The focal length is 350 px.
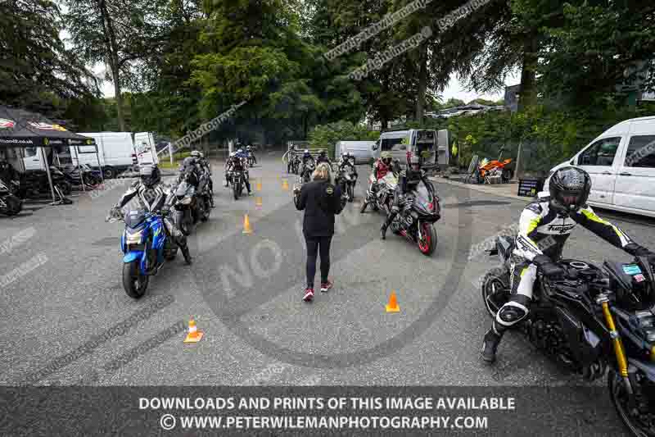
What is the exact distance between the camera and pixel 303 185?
4559 mm

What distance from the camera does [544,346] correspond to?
2.98 meters

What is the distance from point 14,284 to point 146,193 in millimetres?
2286

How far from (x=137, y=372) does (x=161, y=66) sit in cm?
3817

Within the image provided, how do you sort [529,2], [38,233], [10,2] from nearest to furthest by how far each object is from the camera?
[38,233]
[529,2]
[10,2]

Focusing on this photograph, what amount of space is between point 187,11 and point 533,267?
43820mm

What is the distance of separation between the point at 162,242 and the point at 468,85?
27.8m

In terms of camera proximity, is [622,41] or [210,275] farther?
[622,41]

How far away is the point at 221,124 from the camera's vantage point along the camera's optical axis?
120ft

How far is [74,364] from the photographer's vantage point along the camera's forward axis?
3.27 meters

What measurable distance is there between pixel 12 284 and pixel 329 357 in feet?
16.6

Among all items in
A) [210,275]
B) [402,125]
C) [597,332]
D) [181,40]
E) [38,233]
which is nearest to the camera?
[597,332]

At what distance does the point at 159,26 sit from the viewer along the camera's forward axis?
3447 centimetres

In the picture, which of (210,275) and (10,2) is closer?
(210,275)

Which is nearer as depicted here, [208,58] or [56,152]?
[56,152]

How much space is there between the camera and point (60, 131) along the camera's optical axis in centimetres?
1285

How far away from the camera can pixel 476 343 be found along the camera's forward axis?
3.52 meters

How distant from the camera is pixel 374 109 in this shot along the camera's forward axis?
4097cm

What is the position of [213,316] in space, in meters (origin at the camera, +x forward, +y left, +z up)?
(4.17, 1.35, -1.15)

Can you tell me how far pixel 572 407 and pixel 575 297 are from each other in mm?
853

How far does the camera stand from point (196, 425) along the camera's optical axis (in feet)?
8.39

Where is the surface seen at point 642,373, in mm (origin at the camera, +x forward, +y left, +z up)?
(2162, -1923, -945)

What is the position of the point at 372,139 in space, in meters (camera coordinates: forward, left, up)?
(30.09, -3.86, 6.68)
